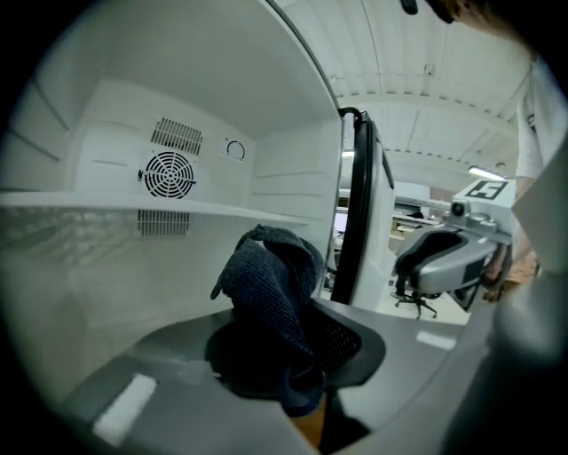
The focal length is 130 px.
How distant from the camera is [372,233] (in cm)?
21.7

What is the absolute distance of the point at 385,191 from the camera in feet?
1.14

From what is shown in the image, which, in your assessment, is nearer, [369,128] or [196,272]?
[369,128]

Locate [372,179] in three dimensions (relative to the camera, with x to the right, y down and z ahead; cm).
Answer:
(13.7, -8.6, 19.2)

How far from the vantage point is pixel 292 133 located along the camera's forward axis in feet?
0.79

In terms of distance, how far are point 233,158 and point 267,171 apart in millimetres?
81

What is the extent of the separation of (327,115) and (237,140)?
19.7 cm

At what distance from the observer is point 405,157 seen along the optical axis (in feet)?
6.94

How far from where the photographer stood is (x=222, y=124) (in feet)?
0.71

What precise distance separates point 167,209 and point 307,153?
236 millimetres

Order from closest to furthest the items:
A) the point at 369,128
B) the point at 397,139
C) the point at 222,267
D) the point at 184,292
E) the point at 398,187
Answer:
the point at 369,128, the point at 184,292, the point at 222,267, the point at 397,139, the point at 398,187

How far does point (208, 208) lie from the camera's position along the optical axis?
0.296 ft

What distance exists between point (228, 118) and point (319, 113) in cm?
17.5

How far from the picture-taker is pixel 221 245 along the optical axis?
280 millimetres

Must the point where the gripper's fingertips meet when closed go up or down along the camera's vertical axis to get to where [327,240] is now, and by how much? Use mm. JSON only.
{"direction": "up", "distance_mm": 40}

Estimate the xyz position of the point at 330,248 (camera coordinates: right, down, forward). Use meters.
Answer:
(0.070, 0.027, 0.219)

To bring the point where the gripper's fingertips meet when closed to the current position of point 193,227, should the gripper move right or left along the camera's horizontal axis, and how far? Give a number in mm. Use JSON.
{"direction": "left", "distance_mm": 191}

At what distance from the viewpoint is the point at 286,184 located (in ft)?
0.83

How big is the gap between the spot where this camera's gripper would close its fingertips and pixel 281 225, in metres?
0.17

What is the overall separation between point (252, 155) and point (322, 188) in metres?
0.20

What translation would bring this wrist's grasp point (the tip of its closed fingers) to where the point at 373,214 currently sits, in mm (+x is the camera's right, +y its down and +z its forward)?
(138, -84, 100)

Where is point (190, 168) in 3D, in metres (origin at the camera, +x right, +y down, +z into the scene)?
(-0.171, -0.111, 0.190)

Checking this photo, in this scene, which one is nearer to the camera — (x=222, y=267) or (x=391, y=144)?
(x=222, y=267)

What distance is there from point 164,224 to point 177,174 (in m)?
0.09

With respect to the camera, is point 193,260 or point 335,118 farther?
point 193,260

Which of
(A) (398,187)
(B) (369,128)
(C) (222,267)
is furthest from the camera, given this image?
(A) (398,187)

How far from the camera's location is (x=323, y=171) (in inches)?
8.43
